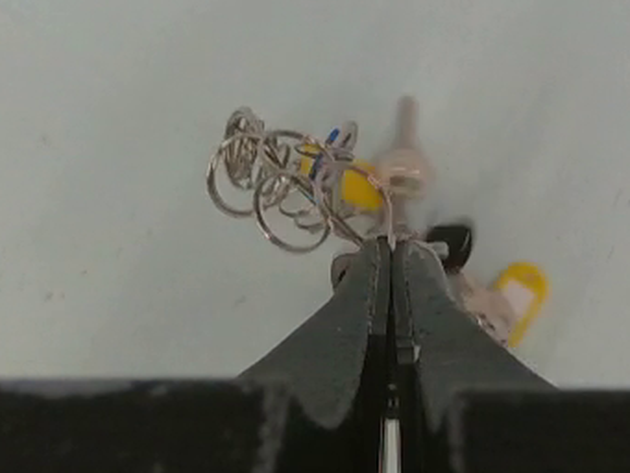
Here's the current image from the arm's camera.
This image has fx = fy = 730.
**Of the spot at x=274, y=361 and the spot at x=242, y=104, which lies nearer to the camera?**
The spot at x=274, y=361.

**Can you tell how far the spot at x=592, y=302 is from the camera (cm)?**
33.7 centimeters.

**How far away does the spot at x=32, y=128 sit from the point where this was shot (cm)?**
32.6 centimeters.

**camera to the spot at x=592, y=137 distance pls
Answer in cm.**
35.3 centimeters.

